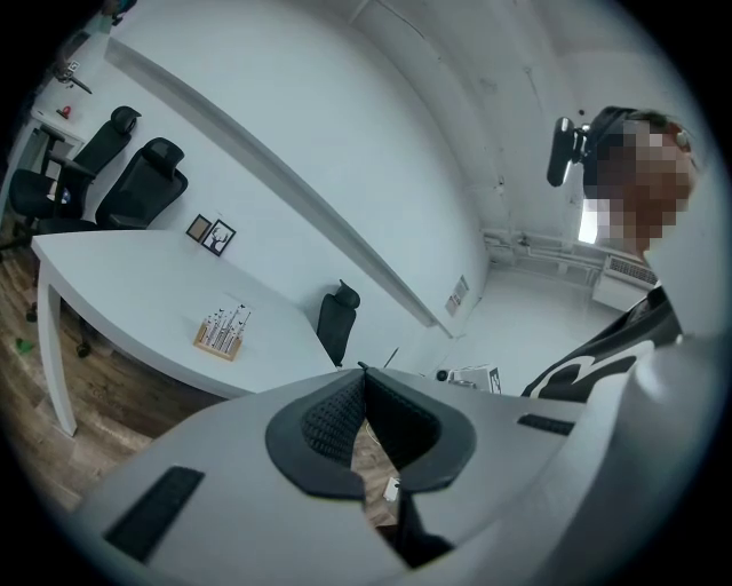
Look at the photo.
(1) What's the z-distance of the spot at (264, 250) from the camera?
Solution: around 1.04 m
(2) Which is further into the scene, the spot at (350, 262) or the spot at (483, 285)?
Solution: the spot at (483, 285)
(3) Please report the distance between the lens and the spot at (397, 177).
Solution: around 1.22 m
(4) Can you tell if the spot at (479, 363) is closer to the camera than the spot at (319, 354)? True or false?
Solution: false
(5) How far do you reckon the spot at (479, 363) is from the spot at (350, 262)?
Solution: around 2.21 m
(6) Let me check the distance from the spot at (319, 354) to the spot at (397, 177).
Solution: around 1.36 m
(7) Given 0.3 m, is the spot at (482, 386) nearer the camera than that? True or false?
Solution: true
